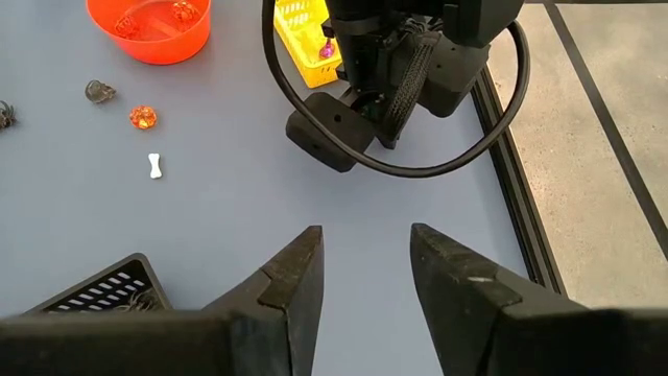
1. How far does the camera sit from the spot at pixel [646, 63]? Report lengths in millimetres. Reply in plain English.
From the lens, the spot at pixel [646, 63] is about 1666 mm away.
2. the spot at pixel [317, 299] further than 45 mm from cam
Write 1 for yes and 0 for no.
1
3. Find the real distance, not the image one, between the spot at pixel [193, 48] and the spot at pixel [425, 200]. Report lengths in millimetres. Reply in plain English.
The vector from the spot at pixel [193, 48] to the spot at pixel [425, 200] has a length of 295 mm.
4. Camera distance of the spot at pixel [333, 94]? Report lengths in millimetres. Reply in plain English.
The distance from the camera to the spot at pixel [333, 94] is 380 mm.
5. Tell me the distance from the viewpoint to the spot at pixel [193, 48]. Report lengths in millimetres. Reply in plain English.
The picture puts the spot at pixel [193, 48] at a depth of 366 mm.
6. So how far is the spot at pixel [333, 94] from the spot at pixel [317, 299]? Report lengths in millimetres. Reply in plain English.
The spot at pixel [317, 299] lies at a distance from the spot at pixel [333, 94] of about 316 mm.
